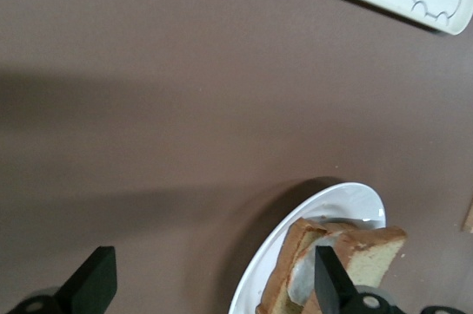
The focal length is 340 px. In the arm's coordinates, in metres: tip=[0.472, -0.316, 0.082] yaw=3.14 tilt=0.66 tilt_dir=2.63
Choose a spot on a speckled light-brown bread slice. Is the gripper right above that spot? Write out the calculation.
Speckled light-brown bread slice: at (276, 308)
Spot straight below the gripper: (152, 179)
Gap right in the image ≈ 0.086 m
Gap up in the image ≈ -0.151 m
Image right, in the arm's axes = (cos(yaw), sin(yaw)) = (cos(3.14), sin(3.14)) = (-1.000, 0.002)
Image up, in the arm's axes = (-sin(yaw), cos(yaw)) = (-0.002, -1.000)
Move = gap right * image right + gap up * image up = 0.086 * (-1.000, 0.002) + (-0.151) * (-0.002, -1.000) = (-0.086, 0.151) m
Target = tip + move = (0.472, -0.316) + (-0.086, 0.151) = (0.386, -0.165) m
Length of the move = sqrt((-0.086)^2 + 0.151^2) = 0.174 m
Lined up (within 0.02 m)? 0.174 >= 0.02, so no
